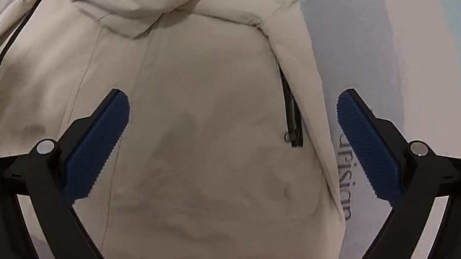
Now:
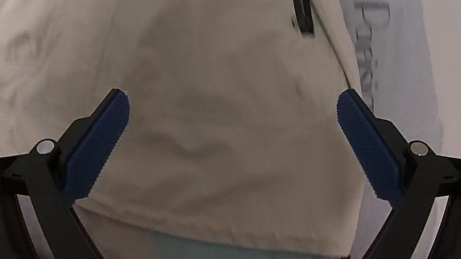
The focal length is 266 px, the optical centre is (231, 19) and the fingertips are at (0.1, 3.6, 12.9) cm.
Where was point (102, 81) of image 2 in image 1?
[118, 181]
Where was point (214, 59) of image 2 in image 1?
[216, 169]
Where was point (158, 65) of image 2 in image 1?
[168, 173]
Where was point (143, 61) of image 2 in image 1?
[154, 169]
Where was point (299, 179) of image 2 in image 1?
[285, 257]
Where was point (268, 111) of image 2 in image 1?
[261, 210]
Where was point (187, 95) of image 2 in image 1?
[195, 198]
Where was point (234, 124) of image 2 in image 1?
[232, 219]
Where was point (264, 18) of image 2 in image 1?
[259, 133]
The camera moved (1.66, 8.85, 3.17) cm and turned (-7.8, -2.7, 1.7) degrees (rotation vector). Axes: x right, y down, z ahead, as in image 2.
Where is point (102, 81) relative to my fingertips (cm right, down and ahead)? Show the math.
Same point in image 1: (118, 181)
Lens distortion: too large to triangulate
Depth by eye ≈ 22.9 cm
Right of the camera ≈ -12.5 cm
Down from the camera ≈ 6.0 cm
Offset = (right, down, depth) − fingertips = (-12.5, 6.0, 22.9) − (0.1, 3.6, 12.9) = (-12.6, 2.4, 10.0) cm
Would closing now pinch that exact spot? no
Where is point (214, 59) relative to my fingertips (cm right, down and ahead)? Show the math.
Same point in image 1: (216, 169)
Lens distortion: too large to triangulate
Depth by eye ≈ 23.6 cm
Right of the camera = (x − centre x) × depth ÷ focal length = (214 − 231) × 23.6 ÷ 266 = -1.5 cm
Down from the camera = (y − centre y) × depth ÷ focal length = (59 − 19) × 23.6 ÷ 266 = 3.5 cm
Offset = (right, down, depth) − fingertips = (-1.5, 3.5, 23.6) − (0.1, 3.6, 12.9) = (-1.6, -0.1, 10.7) cm
Would closing now pinch that exact spot? no
